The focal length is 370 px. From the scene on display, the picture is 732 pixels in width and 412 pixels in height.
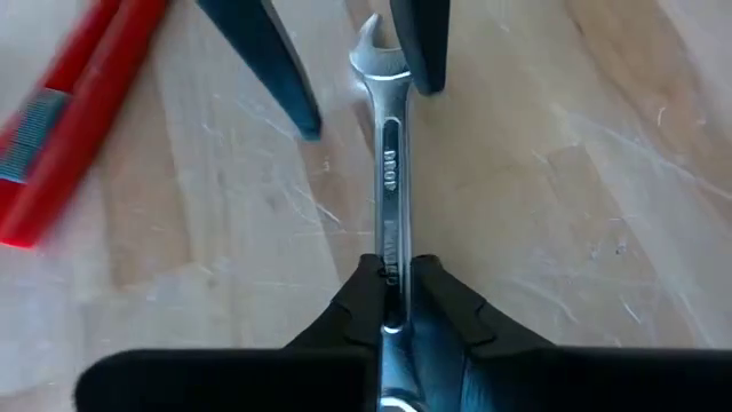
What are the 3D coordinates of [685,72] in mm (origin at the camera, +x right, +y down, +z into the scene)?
(102, -44, 118)

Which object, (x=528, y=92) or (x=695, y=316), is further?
(x=528, y=92)

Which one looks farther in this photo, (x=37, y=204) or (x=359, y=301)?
(x=37, y=204)

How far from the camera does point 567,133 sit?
0.118m

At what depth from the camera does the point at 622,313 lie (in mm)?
103

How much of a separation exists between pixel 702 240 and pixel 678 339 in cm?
2.9

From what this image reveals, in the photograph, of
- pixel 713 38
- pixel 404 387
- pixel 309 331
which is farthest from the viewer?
pixel 713 38

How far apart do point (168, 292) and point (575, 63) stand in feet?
0.509

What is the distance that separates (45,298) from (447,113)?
0.495 ft

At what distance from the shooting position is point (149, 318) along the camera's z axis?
0.119 meters

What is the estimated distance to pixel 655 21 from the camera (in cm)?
12.4

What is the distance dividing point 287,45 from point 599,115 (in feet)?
0.330

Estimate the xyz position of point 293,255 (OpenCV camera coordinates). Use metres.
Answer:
(-0.024, 0.015, 0.119)

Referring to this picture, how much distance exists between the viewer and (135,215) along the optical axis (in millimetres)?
129

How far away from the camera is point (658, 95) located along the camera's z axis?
0.386ft

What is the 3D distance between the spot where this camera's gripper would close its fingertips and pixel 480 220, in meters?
0.030

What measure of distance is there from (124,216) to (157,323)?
0.131 feet

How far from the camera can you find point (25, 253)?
13.0 centimetres

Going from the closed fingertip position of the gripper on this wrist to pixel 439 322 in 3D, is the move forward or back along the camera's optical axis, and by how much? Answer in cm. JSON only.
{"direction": "back", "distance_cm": 3.8}

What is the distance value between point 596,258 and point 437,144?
0.059m

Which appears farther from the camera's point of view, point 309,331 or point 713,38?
point 713,38

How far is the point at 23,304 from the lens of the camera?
0.126 meters

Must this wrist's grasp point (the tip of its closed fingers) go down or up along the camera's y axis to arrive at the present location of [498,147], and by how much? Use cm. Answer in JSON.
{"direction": "up", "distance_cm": 3.9}

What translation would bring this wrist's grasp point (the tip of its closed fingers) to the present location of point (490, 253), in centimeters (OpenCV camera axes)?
(2.7, -0.6, 0.2)

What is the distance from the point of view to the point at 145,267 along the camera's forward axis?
124 millimetres

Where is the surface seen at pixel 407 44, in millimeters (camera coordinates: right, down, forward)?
(9, -37, 83)

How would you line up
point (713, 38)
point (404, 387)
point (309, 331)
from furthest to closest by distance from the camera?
point (713, 38) > point (404, 387) > point (309, 331)
